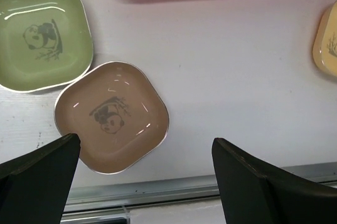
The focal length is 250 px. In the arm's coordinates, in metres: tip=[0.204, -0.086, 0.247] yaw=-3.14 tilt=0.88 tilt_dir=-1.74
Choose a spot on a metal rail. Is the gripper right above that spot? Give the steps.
Metal rail: at (204, 182)
Where the gripper would land: (119, 121)
Offset right in the image ≈ 0.147 m
Offset up in the image ≈ -0.106 m
Image right, in the arm's axes = (cos(yaw), sin(yaw)) = (cos(-3.14), sin(-3.14)) = (-1.000, -0.002)
Image up, in the arm's axes = (-sin(yaw), cos(yaw)) = (0.002, -1.000)
Move = offset right × image right + offset up × image up = 0.147 × (-1.000, -0.002) + (-0.106) × (0.002, -1.000) = (-0.147, 0.106) m
Target = tip + move = (0.204, -0.086) + (-0.147, 0.106) = (0.057, 0.020) m
Distance to move = √((-0.147)² + 0.106²) = 0.181 m
Lined up (within 0.02 m)? 0.181 ≥ 0.02, so no
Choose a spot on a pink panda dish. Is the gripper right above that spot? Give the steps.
Pink panda dish: at (111, 118)
Where the gripper would land: (119, 121)
Offset right in the image ≈ -0.011 m
Offset up in the image ≈ 0.005 m
Image right, in the arm's axes = (cos(yaw), sin(yaw)) = (cos(-3.14), sin(-3.14)) = (-1.000, -0.002)
Image up, in the arm's axes = (-sin(yaw), cos(yaw)) = (0.002, -1.000)
Move = offset right × image right + offset up × image up = -0.011 × (-1.000, -0.002) + 0.005 × (0.002, -1.000) = (0.011, -0.005) m
Target = tip + move = (0.204, -0.086) + (0.011, -0.005) = (0.215, -0.091) m
Distance to move = √(0.011² + (-0.005)²) = 0.012 m
Lined up (within 0.02 m)? 0.012 < 0.02, so yes
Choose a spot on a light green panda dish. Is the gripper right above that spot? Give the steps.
Light green panda dish: at (32, 35)
Where the gripper would land: (119, 121)
Offset right in the image ≈ -0.126 m
Offset up in the image ≈ 0.124 m
Image right, in the arm's axes = (cos(yaw), sin(yaw)) = (cos(-3.14), sin(-3.14)) = (-1.000, -0.002)
Image up, in the arm's axes = (-sin(yaw), cos(yaw)) = (0.002, -1.000)
Move = offset right × image right + offset up × image up = -0.126 × (-1.000, -0.002) + 0.124 × (0.002, -1.000) = (0.126, -0.124) m
Target = tip + move = (0.204, -0.086) + (0.126, -0.124) = (0.330, -0.210) m
Distance to move = √(0.126² + (-0.124)²) = 0.177 m
Lined up (within 0.02 m)? 0.177 ≥ 0.02, so no
